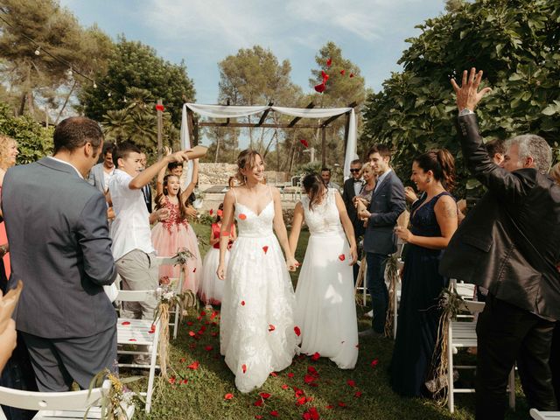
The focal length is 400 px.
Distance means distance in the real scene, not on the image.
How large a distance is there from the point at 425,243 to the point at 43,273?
110 inches

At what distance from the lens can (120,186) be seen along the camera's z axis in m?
3.73

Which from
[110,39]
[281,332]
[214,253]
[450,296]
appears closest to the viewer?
[450,296]

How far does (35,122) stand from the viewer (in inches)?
474

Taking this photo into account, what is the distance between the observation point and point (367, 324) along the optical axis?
5.50 metres

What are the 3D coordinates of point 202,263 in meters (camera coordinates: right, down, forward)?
(-1.30, 0.91, 6.70)

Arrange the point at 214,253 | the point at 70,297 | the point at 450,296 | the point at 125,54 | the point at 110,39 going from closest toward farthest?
the point at 70,297 < the point at 450,296 < the point at 214,253 < the point at 125,54 < the point at 110,39

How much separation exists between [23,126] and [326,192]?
1068cm

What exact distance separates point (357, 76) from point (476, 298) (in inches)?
1701

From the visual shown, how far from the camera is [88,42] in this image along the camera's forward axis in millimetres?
35812

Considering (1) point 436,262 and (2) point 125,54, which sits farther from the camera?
(2) point 125,54

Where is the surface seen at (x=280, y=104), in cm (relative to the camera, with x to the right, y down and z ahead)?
(5, -1233, 4653)

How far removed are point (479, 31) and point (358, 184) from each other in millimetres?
2928

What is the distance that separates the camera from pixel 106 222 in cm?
224

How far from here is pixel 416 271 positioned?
3.52 meters

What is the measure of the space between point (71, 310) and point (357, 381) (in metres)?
2.78

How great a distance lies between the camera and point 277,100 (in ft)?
153

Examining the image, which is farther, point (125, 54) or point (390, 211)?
point (125, 54)

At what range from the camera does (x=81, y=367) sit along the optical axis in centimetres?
228

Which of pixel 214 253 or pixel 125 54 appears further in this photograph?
pixel 125 54

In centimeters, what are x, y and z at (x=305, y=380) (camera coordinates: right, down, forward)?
(25, 163, 381)

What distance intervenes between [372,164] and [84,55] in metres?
38.5

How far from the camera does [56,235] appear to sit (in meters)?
2.12
